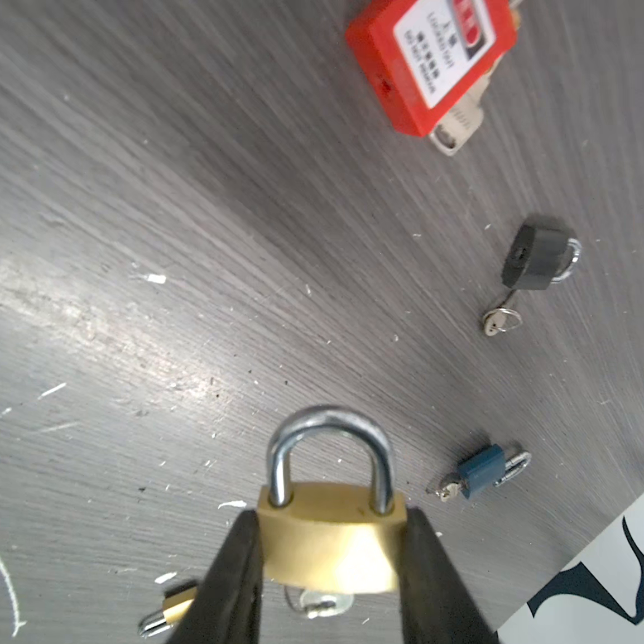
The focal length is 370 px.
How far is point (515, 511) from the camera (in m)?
0.39
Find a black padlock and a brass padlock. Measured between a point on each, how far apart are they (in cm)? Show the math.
Black padlock: pixel (538, 263), depth ~ 20.2 cm
Brass padlock: pixel (333, 528), depth ~ 8.3 cm
Difference in the image plane ~ 13.3 cm
Depth difference = 20.2 - 8.3 = 11.9 cm
Total distance = sqrt(difference in the image plane**2 + depth difference**2) = sqrt(13.3**2 + 11.9**2) = 17.8 cm
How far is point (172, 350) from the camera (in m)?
0.16
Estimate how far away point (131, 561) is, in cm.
20.3
